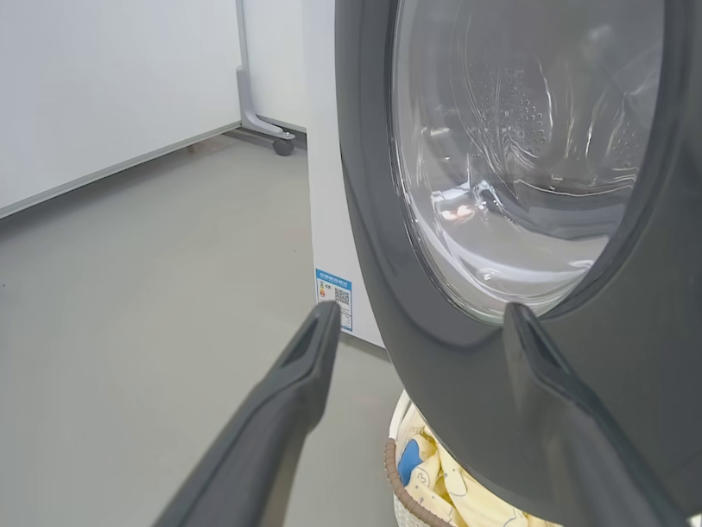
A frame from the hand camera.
[INFO] camera-to-point at (x=1, y=107) distance: 85.5 centimetres
[INFO] the point at (x=292, y=175) z-depth: 125.2 centimetres
[INFO] the point at (x=67, y=519) vs the white panel at pixel (x=42, y=80) farther: the white panel at pixel (x=42, y=80)
